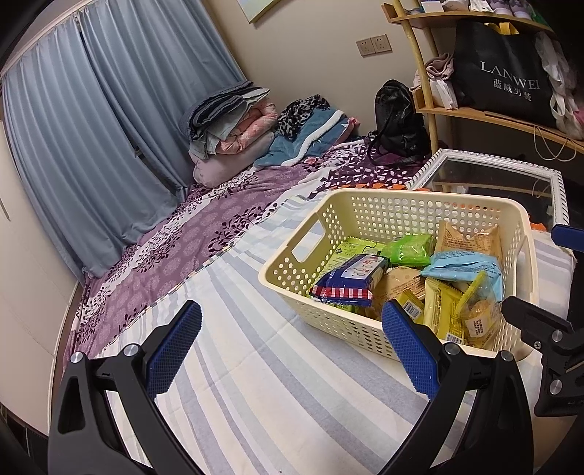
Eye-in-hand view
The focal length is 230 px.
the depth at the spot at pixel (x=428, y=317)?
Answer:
0.158 m
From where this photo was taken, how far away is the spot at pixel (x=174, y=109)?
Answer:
1.273 m
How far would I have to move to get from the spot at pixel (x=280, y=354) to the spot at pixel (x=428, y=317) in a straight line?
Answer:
0.198 m
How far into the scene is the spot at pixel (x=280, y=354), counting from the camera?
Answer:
0.277 m
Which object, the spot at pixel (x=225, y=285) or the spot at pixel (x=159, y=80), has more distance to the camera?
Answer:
the spot at pixel (x=159, y=80)
